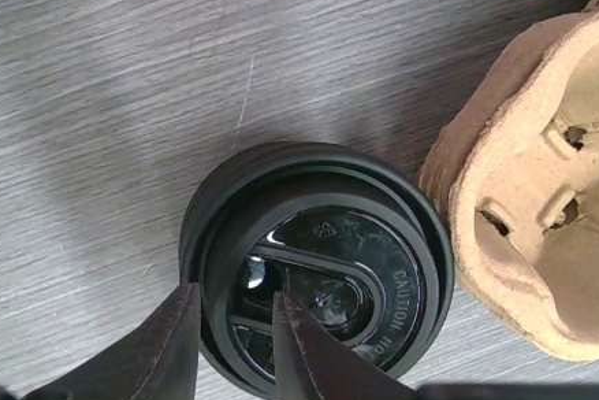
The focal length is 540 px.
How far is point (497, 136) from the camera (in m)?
0.16
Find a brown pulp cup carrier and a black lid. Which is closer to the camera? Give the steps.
Brown pulp cup carrier: pixel (557, 202), depth ≈ 21.6 cm
Black lid: pixel (379, 256), depth ≈ 15.6 cm
Depths: 15.6 < 21.6
Closer: black lid
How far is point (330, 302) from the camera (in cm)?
16.3
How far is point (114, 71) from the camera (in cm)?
20.2
